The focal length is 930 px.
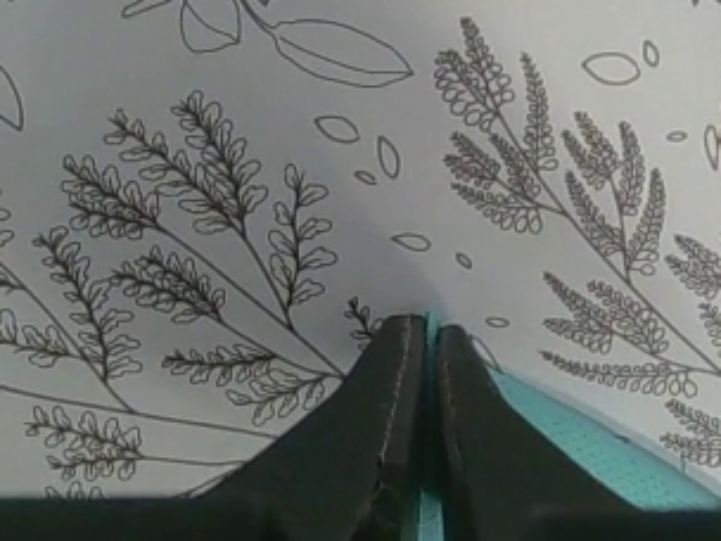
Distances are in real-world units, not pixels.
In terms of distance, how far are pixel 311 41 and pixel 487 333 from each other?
5.5cm

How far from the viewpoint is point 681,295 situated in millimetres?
151

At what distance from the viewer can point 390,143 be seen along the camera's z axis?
139 millimetres

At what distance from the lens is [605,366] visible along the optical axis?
0.156 m

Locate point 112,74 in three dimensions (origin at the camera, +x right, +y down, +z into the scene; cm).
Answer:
(-3.5, -2.8, 13.4)

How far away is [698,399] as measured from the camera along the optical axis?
0.160 meters

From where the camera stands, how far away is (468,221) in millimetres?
145

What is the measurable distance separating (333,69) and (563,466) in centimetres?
7.1

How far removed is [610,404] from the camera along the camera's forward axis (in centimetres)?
15.9

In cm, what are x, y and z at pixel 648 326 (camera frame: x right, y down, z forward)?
(4.8, 0.9, 15.3)

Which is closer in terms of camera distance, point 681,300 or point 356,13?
point 356,13

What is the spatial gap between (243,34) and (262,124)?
1.3 centimetres

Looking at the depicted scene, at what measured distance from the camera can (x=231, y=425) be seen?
0.516ft

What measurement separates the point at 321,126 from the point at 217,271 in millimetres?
28

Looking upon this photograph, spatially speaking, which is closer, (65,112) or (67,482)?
(65,112)

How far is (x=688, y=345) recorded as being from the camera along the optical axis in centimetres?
15.5

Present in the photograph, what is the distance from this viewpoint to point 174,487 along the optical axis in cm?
16.1

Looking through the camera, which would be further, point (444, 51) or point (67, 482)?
point (67, 482)

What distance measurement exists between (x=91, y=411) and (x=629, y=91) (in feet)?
0.326

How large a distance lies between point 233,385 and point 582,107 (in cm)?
7.1

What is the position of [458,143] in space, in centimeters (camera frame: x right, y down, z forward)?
(1.5, -1.9, 14.0)
